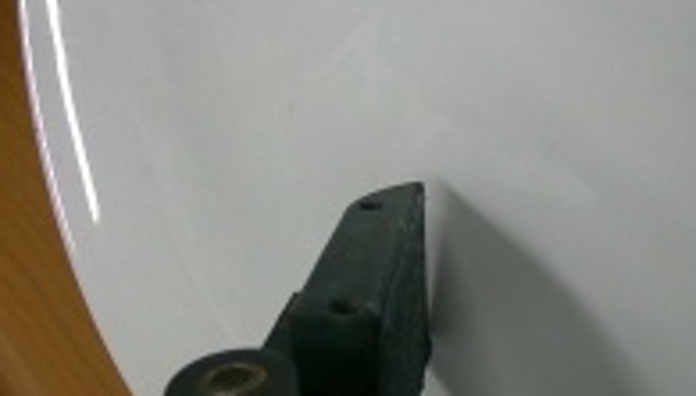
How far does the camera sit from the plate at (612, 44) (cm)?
Estimated at 8.6cm.
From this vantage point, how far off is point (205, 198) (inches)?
It's about 6.2in away.
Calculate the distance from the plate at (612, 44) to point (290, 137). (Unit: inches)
That's roughly 2.7in.
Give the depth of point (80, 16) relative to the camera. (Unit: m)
Its depth is about 0.185m.
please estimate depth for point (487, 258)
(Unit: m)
Its depth is about 0.097m.
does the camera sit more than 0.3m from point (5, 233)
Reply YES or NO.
NO
